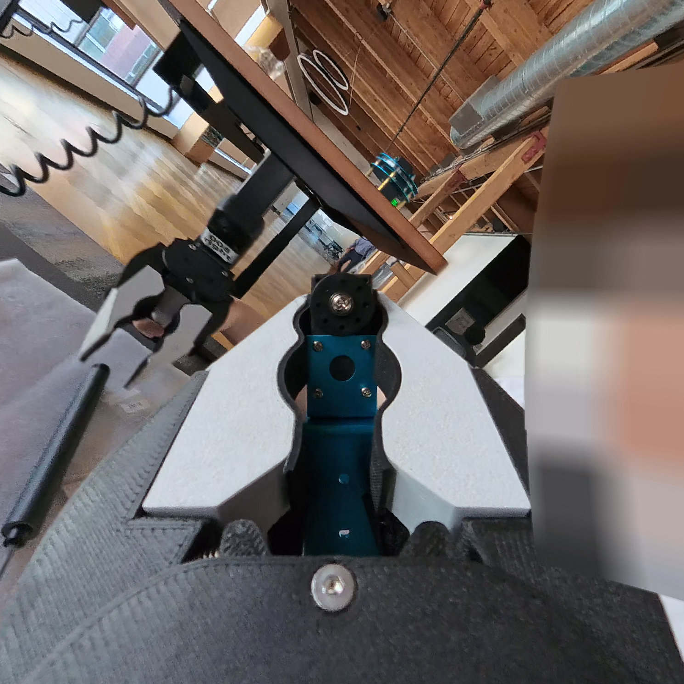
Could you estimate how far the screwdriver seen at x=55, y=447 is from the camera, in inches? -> 9.6
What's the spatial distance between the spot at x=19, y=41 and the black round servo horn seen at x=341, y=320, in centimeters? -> 519.2
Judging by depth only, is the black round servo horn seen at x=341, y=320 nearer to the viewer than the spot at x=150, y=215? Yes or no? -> Yes.
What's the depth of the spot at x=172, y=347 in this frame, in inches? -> 12.7
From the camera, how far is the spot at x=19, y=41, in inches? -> 132.2
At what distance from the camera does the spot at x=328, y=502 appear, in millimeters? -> 104
